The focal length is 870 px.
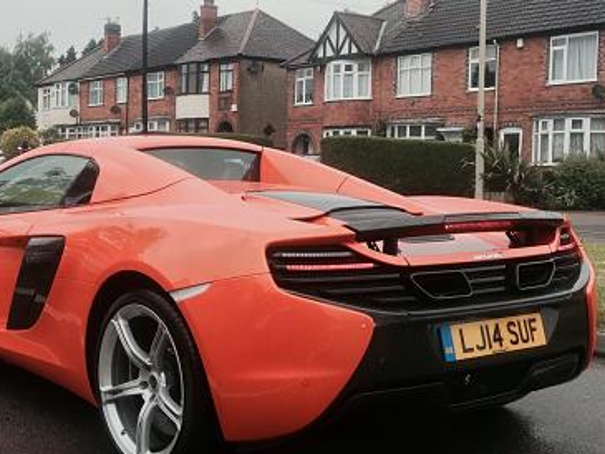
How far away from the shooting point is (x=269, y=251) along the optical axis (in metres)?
3.08

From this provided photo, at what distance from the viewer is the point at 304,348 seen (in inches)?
117

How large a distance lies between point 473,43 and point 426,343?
98.2ft

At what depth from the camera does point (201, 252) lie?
126 inches

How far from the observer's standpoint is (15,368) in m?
5.03

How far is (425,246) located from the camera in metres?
3.45

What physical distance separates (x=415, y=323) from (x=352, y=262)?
1.00ft

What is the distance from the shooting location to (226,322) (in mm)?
3053

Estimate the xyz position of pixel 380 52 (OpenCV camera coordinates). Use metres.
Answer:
(3.09, -6.98, 34.98)

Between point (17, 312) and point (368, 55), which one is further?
point (368, 55)

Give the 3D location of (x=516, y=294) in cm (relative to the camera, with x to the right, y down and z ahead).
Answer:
(84, 26, 351)

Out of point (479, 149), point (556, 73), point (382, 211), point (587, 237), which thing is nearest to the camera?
point (382, 211)

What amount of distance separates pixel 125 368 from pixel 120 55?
52460 millimetres

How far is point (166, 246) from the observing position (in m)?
3.34

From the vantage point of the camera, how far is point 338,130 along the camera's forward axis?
3667 cm

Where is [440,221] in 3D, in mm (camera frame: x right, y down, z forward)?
(506, -22, 3267)

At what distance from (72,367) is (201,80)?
43.6 metres

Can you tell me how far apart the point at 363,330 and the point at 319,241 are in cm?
35

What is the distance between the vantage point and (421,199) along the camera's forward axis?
15.6ft

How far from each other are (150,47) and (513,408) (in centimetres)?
5014

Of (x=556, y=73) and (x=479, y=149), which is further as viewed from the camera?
(x=556, y=73)

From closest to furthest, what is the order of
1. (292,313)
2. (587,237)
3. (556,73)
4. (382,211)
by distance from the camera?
(292,313), (382,211), (587,237), (556,73)
